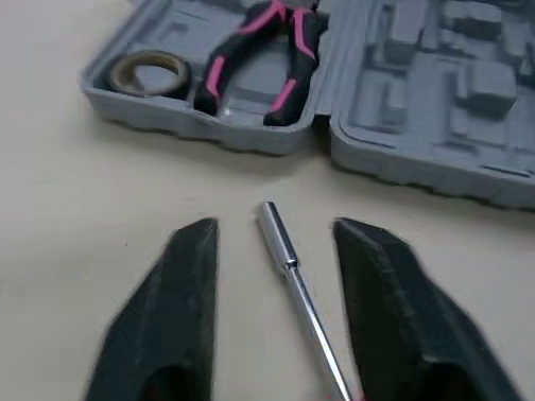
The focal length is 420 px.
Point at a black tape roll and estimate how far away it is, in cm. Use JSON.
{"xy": [122, 80], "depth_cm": 22.7}
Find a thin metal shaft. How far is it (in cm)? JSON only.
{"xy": [280, 247], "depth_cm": 17.3}
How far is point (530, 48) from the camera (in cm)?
23.4
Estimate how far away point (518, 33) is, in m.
0.24
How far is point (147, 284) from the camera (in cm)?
7.0
